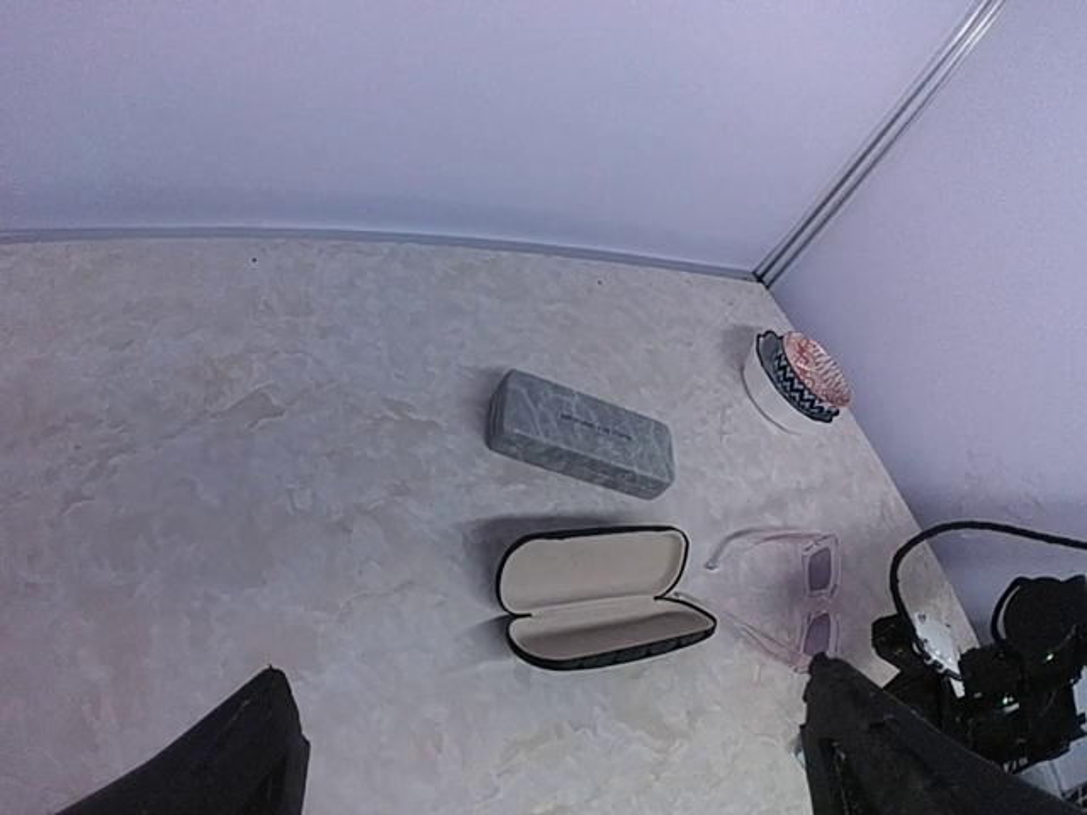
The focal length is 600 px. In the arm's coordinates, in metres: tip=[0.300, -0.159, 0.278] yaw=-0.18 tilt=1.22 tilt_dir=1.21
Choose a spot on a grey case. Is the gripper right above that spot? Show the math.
Grey case: at (549, 425)
Going straight down, the gripper lands at: (340, 790)
Error right in the picture ≈ 0.116 m
Error up in the picture ≈ 0.278 m
Picture right, in the arm's axes = (cos(yaw), sin(yaw)) = (cos(-0.18), sin(-0.18)) = (0.984, -0.179)
Picture up, in the arm's axes = (-sin(yaw), cos(yaw)) = (0.179, 0.984)
Move = error right × picture right + error up × picture up = 0.116 × (0.984, -0.179) + 0.278 × (0.179, 0.984) = (0.164, 0.253) m
Target = tip + move = (0.300, -0.159) + (0.164, 0.253) = (0.464, 0.094) m
Distance to move = √(0.164² + 0.253²) = 0.302 m
Lined up (within 0.02 m)? 0.302 ≥ 0.02, so no
